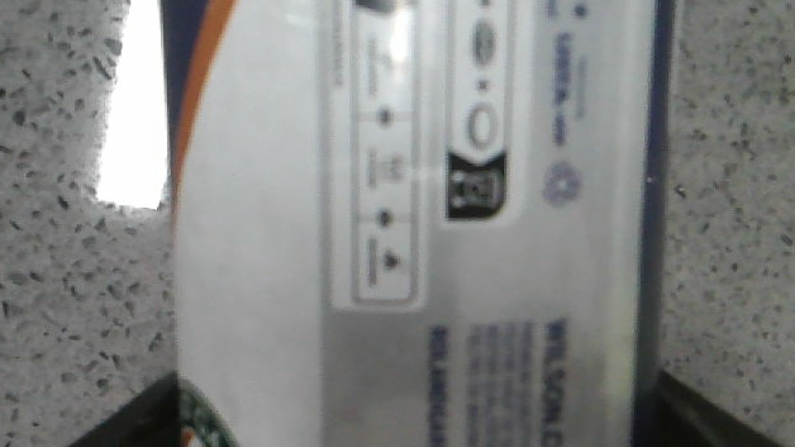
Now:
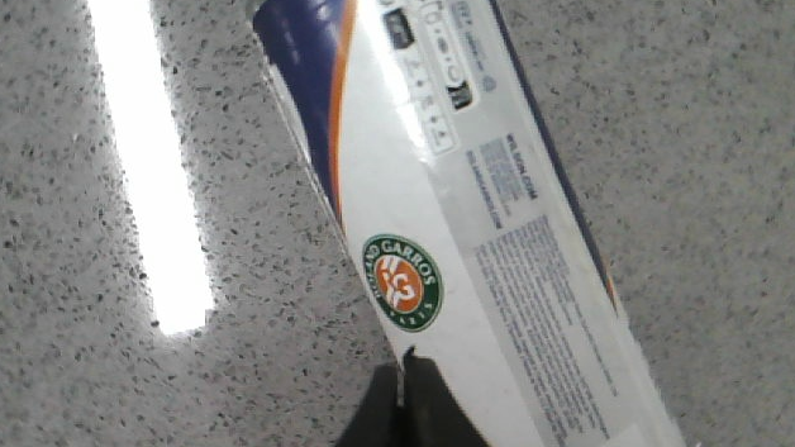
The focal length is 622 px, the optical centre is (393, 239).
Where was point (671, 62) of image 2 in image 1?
out of view
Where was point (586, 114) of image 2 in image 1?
[710, 246]
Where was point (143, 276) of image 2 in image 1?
out of view
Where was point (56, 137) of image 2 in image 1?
out of view
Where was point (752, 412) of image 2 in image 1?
out of view
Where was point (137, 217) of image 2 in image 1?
out of view
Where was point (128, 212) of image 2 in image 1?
out of view
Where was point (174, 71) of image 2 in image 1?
out of view
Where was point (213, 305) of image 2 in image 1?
out of view
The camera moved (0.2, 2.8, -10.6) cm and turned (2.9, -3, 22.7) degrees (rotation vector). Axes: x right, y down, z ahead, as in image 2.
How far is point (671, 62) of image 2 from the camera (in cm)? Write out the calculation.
In image 1: out of view, so can't triangulate
Estimated depth ~ 26.1 cm
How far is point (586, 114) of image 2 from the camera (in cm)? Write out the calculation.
In image 1: (710, 246)
Lens distortion: small
Corrected for the turn = (710, 246) rotated by (-2.9, 3, -22.7) degrees = (734, 145)
Parallax in x = 734 - 586 = 148 px
Pixels from centre = 734 - 393 = 341 px
Depth = (focal length * move right - pixels from centre * move ahead) / parallax = (622 * 0.2 - 341 * (-10.6)) / 148 = (124.4 - (-3614.6)) / 148 = 3739 / 148 = 25.3 cm
